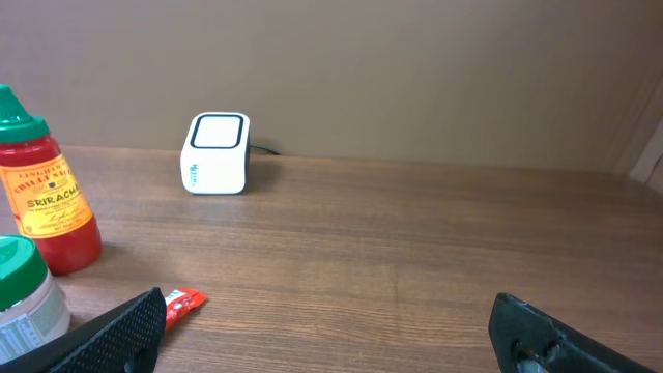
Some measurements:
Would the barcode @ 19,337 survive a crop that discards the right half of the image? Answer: Yes
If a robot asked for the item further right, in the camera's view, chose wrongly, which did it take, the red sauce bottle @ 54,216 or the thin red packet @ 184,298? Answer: The red sauce bottle
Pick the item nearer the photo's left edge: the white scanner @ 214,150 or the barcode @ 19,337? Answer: The barcode
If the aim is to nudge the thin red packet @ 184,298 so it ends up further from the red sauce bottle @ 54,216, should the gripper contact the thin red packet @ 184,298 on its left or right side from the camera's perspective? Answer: Left
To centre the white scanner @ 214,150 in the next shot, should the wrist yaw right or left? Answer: Left
